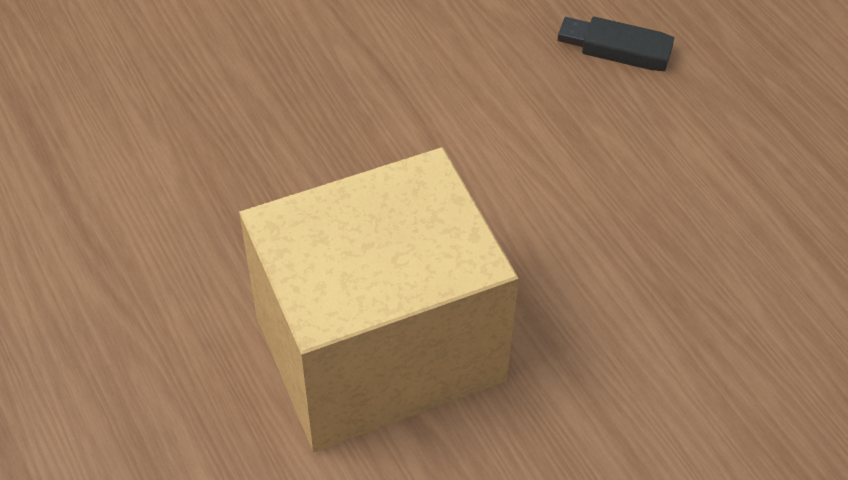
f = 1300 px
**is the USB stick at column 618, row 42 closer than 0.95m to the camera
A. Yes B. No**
A

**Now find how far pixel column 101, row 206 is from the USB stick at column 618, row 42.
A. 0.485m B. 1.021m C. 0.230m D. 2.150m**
C

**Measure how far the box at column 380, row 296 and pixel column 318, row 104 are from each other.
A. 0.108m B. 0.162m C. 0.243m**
B

